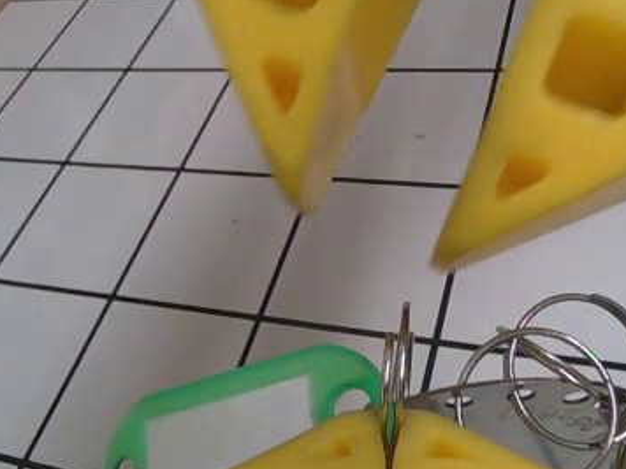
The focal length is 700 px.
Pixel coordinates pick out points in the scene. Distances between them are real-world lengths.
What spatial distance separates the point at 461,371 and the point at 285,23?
0.894 feet

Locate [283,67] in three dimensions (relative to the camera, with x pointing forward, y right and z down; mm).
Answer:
(83, -3, -20)

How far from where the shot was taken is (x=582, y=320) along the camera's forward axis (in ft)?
1.08

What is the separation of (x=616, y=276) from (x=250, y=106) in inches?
11.82

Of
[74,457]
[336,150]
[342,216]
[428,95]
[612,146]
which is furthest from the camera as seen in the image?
[428,95]

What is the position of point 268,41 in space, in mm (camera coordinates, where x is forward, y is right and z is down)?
(82, -5, -23)

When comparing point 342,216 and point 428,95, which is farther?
point 428,95

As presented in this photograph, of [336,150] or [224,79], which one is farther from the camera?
[224,79]

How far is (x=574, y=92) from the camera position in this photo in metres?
0.09

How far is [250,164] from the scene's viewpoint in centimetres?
46.3

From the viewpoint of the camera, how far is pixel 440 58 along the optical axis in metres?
0.47

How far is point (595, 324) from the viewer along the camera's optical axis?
0.33 m

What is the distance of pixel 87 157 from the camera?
517 mm

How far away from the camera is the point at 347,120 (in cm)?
9.8

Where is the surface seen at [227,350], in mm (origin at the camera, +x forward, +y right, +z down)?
(383, -45, 62)

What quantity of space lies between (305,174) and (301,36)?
17mm

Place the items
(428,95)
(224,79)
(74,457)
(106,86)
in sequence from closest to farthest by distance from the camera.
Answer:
(74,457), (428,95), (224,79), (106,86)

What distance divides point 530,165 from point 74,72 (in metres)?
0.57

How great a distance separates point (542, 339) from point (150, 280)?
23.1cm

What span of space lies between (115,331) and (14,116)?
0.25 metres

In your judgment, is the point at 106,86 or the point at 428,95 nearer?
the point at 428,95

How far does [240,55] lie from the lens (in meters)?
0.08

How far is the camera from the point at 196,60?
55.1cm
